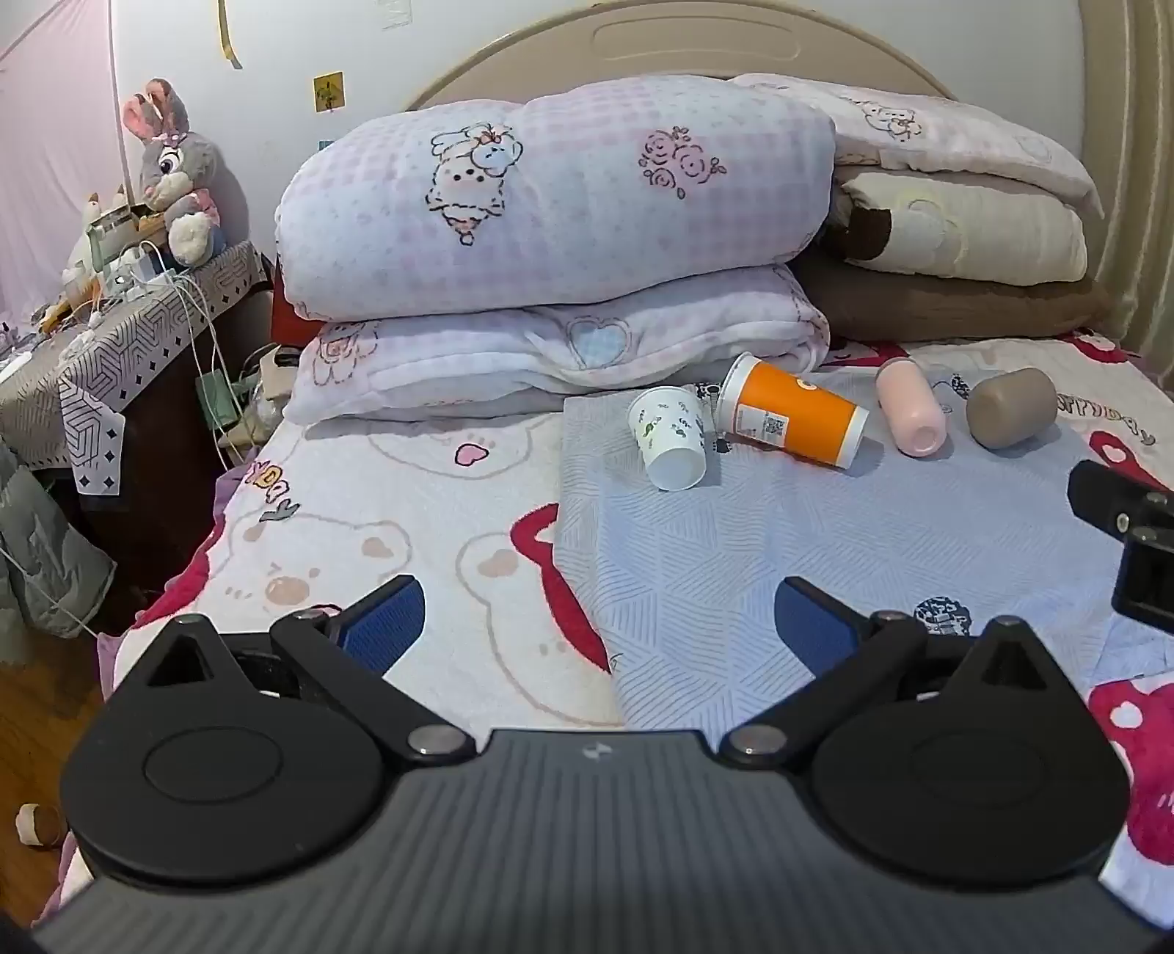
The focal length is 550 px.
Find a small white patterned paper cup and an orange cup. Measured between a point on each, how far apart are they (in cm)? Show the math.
Small white patterned paper cup: pixel (670, 437), depth ≈ 47.3 cm
Orange cup: pixel (795, 420), depth ≈ 47.7 cm
Offset in the image plane ≈ 11.8 cm
Depth offset = 47.7 - 47.3 = 0.4 cm
Straight-line distance = √(offset in the image plane² + depth offset²) = √(11.8² + 0.4²) = 11.8 cm
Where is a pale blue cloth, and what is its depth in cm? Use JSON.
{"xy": [734, 558], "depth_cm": 42.2}
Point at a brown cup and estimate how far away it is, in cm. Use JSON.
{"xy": [1011, 408], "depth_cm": 43.8}
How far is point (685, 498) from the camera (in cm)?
48.7
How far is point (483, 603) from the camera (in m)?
0.433
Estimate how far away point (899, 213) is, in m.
0.588
